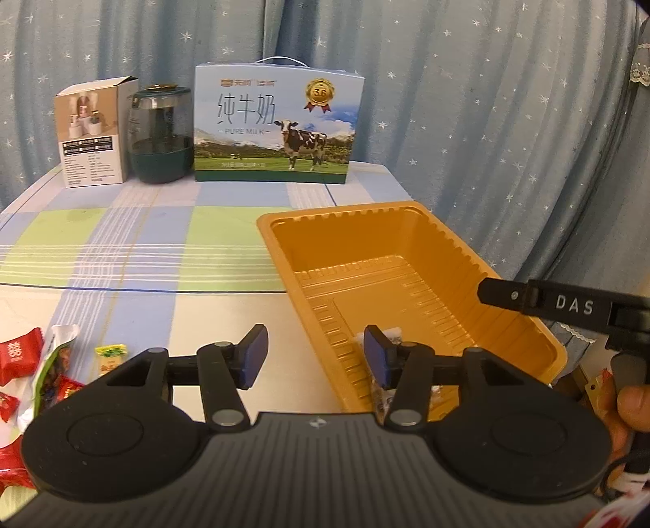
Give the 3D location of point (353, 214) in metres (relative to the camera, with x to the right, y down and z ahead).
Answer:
(0.041, -0.049, 0.341)

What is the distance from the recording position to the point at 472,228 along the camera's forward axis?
3.397 feet

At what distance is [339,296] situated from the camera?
0.323m

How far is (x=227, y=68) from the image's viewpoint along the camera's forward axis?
392mm

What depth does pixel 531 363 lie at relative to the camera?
229 millimetres

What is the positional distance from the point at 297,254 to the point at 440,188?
65.1 cm

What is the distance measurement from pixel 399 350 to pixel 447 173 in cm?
82.6

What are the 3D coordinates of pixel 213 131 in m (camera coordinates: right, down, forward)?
(-0.170, -0.208, 0.450)

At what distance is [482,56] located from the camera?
0.610 meters

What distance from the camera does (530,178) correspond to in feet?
2.735

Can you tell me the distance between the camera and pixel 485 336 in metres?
0.282

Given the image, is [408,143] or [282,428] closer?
[282,428]

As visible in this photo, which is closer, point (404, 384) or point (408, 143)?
point (404, 384)

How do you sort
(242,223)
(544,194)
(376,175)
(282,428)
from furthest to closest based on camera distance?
(544,194) > (376,175) > (242,223) > (282,428)

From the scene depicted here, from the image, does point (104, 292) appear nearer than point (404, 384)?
No

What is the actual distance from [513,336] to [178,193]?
19.87 inches

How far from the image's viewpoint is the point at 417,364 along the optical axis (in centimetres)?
8.7

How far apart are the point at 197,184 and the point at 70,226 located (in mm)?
231

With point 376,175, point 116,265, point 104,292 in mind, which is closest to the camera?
point 104,292

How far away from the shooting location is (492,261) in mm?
1043

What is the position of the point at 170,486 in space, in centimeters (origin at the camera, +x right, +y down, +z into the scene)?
(-2.6, 4.0, 3.7)

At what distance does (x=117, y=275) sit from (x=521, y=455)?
37.2cm

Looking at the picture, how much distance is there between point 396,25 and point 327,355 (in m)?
0.714
